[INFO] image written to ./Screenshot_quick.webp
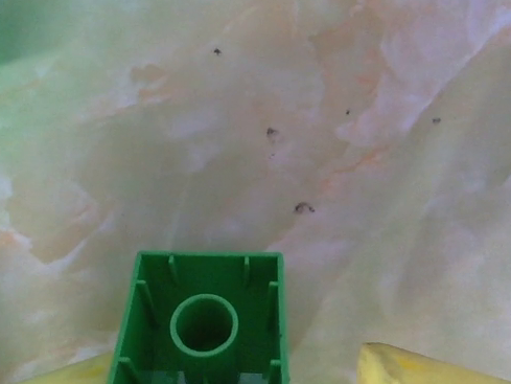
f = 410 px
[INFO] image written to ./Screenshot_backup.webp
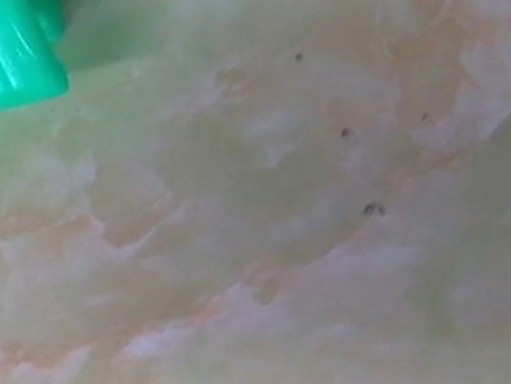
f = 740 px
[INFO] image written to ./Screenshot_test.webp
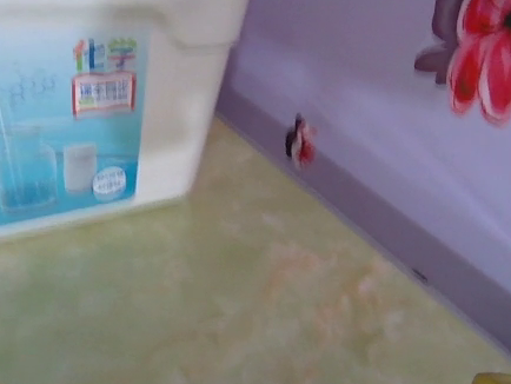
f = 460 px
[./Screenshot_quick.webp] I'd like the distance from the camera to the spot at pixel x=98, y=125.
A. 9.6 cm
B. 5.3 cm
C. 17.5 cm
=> A
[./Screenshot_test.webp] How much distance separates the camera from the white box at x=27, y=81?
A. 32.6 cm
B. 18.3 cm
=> B
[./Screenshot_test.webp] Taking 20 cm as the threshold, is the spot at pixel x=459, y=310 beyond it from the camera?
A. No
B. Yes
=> B
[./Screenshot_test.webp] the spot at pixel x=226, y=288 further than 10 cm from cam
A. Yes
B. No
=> A
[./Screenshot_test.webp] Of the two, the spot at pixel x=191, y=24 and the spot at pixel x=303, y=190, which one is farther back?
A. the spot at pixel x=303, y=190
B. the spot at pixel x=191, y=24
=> A
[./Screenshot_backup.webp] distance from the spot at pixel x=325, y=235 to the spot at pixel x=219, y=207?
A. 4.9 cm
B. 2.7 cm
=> B
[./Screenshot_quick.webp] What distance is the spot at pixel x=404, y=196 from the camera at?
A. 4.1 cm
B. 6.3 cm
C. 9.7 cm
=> C
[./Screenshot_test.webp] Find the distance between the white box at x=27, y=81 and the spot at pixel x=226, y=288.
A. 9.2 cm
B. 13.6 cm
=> B
